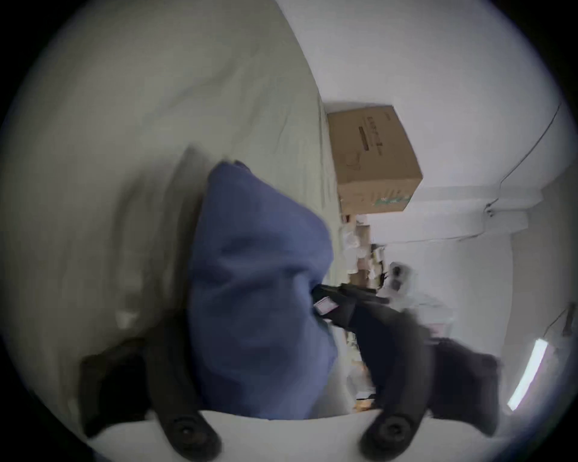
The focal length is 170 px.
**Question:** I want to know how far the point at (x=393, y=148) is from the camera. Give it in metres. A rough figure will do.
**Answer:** 0.78m

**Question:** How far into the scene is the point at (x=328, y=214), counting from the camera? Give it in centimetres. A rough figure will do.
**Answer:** 48cm

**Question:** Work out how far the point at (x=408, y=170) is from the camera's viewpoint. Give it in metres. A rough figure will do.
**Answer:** 0.73m

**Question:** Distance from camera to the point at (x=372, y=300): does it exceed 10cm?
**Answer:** Yep

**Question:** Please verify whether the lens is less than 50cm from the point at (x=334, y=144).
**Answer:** Nope

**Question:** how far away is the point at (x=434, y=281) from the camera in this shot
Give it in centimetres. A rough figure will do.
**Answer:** 239cm

